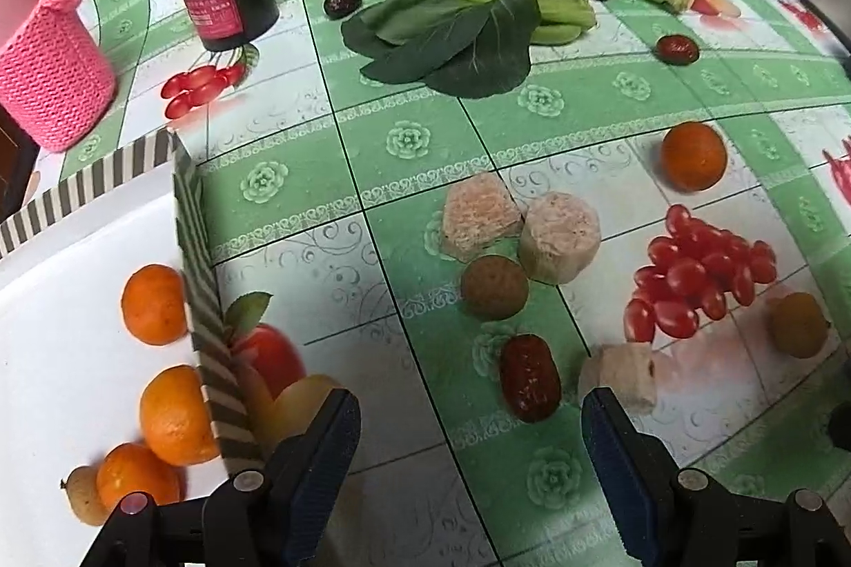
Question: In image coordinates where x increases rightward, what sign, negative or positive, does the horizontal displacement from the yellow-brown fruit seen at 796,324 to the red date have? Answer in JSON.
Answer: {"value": "negative"}

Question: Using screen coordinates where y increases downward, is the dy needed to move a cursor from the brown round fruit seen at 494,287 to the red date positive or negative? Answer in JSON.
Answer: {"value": "positive"}

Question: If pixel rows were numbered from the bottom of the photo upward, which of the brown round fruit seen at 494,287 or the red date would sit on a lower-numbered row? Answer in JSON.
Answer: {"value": "the red date"}

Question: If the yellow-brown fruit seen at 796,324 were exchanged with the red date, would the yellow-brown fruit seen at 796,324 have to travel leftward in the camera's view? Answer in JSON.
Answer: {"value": "yes"}

